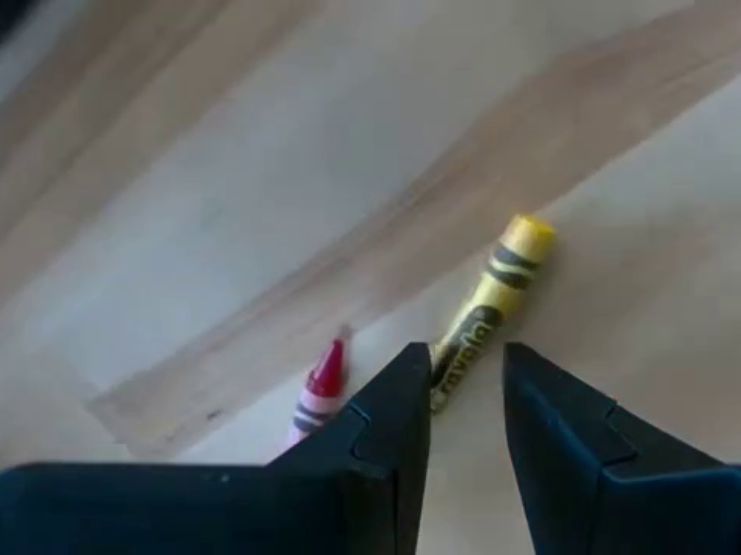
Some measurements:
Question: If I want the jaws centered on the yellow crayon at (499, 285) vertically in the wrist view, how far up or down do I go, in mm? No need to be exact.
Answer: Target offset 19 millimeters up.

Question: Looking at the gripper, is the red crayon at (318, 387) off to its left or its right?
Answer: Easy: left.

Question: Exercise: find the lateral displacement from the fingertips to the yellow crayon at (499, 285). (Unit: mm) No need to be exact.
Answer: About 5 millimeters to the right.

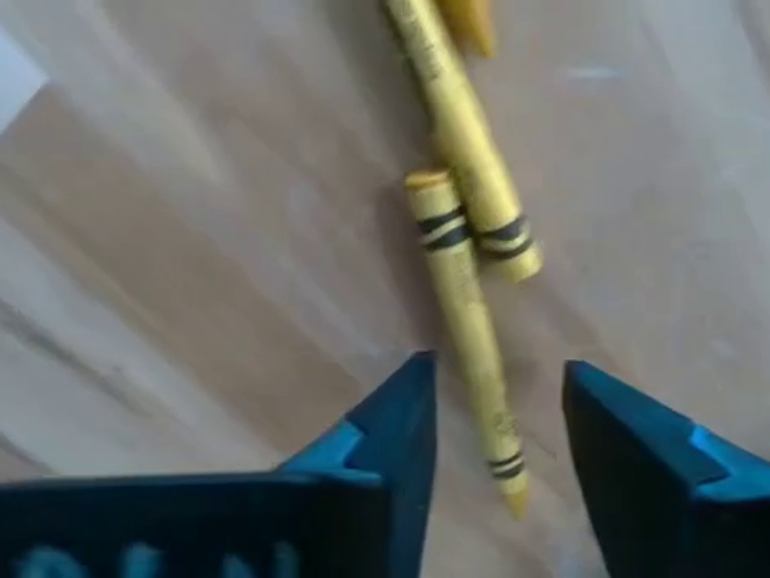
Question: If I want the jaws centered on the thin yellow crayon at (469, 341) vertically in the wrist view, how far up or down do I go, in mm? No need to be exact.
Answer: Target offset 7 millimeters up.

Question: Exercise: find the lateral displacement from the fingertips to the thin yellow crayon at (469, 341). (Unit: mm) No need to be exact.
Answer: About 9 millimeters to the left.

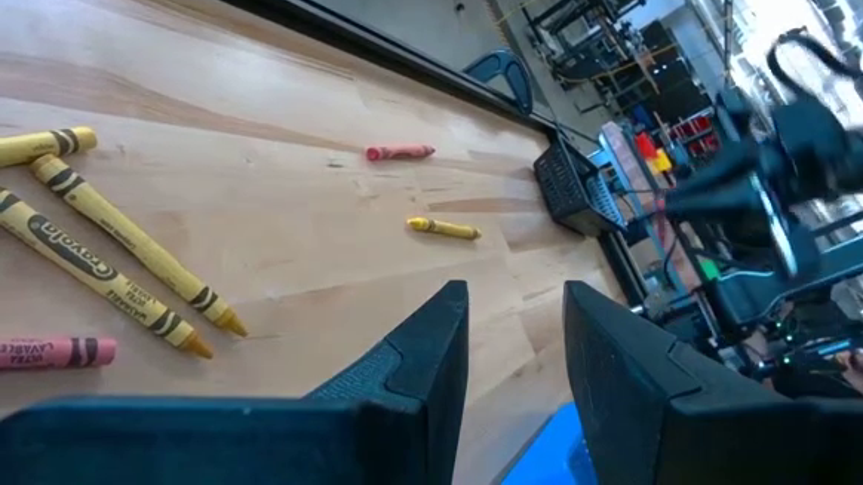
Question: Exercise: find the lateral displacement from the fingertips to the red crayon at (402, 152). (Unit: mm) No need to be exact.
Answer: About 69 millimeters to the left.

